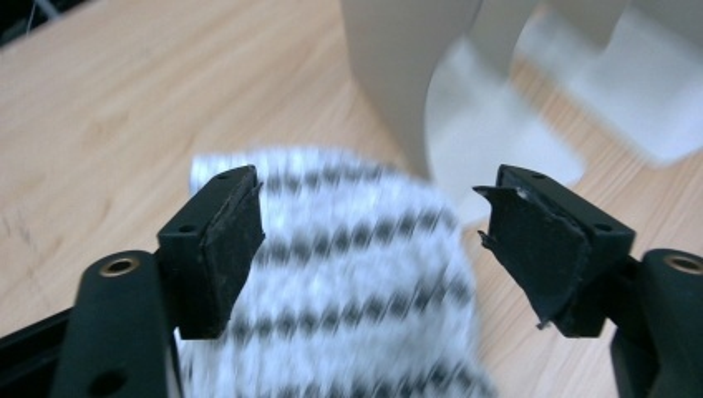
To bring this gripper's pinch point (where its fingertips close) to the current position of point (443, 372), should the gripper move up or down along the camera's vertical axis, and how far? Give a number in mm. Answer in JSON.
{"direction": "down", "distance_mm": 64}

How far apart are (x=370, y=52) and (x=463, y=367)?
0.172m

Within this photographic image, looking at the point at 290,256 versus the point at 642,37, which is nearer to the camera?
the point at 290,256

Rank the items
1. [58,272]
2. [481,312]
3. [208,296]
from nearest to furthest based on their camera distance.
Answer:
[208,296], [481,312], [58,272]

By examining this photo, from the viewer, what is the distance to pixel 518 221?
0.094 meters

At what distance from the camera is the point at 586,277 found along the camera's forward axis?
0.243 feet

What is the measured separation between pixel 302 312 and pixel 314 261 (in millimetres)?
24

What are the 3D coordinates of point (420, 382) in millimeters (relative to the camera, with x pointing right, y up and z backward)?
(26, -70, -138)

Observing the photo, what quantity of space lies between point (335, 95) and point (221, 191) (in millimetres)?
175

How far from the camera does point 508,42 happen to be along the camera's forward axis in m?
0.260

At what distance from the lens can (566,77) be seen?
0.236m

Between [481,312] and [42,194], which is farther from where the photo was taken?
[42,194]

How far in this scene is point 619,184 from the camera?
19.2 centimetres

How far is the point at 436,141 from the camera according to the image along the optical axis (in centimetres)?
21.9

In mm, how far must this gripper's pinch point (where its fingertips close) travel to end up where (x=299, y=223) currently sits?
76

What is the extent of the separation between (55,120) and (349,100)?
0.222 m

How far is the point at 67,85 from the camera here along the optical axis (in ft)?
0.946

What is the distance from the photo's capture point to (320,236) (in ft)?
0.569

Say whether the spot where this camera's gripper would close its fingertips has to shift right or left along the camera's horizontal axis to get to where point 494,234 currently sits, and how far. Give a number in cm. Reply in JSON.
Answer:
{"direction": "right", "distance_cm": 3.3}

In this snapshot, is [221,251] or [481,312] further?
[481,312]

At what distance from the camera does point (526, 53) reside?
9.90 inches

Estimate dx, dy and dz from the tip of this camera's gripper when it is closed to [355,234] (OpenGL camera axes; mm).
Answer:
(-8, -15, -58)

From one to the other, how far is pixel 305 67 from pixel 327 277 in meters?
0.170

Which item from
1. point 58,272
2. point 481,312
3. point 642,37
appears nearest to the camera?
point 481,312

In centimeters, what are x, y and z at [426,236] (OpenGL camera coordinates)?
(3.4, -1.7, -16.3)

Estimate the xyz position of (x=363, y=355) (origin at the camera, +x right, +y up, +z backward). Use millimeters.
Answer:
(5, -65, -148)

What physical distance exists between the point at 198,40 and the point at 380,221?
0.241 m
